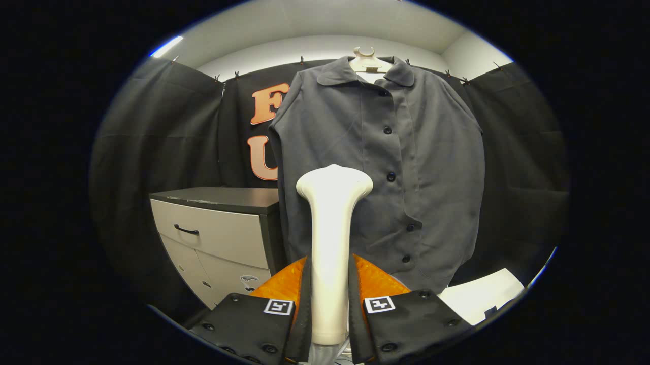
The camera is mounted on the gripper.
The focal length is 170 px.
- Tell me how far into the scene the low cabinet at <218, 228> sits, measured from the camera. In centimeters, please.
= 31.1
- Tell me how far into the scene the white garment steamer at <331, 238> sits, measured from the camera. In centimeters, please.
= 13.6
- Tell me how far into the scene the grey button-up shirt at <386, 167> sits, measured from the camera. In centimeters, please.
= 28.3
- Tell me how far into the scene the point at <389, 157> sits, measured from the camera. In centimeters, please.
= 27.8
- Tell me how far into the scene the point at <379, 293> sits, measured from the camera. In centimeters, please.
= 7.7
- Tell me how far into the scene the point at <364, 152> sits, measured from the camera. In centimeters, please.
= 29.1
